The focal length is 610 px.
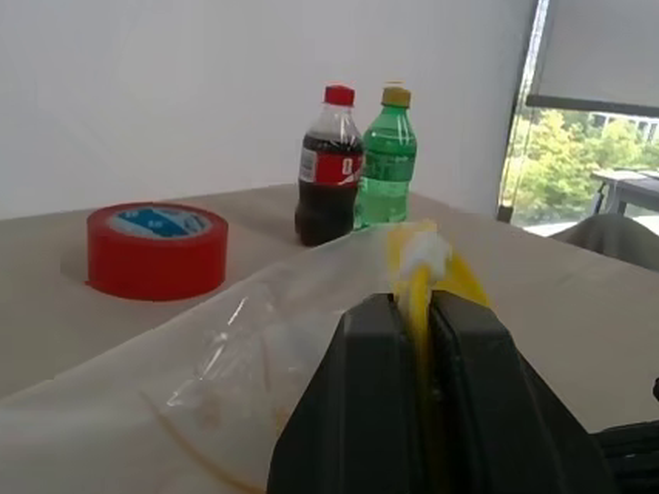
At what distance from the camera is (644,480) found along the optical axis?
19.6 cm

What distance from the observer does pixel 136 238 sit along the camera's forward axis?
457 mm

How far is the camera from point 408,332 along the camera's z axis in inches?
3.17

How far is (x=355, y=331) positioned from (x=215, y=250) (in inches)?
16.46

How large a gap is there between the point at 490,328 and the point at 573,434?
0.017 m

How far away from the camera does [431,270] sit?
92 millimetres

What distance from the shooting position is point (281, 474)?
6.4cm

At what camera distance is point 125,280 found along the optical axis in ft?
1.503

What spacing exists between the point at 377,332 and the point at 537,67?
1.458 metres

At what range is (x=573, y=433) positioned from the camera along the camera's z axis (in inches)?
2.47

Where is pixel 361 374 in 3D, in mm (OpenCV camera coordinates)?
(4, 15, 69)

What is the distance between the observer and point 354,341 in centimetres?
7.4

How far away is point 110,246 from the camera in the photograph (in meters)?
0.457

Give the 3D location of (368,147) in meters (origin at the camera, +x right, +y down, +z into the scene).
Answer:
(0.041, -0.103, 0.633)

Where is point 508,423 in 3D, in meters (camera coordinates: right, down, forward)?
(0.019, 0.018, 0.062)
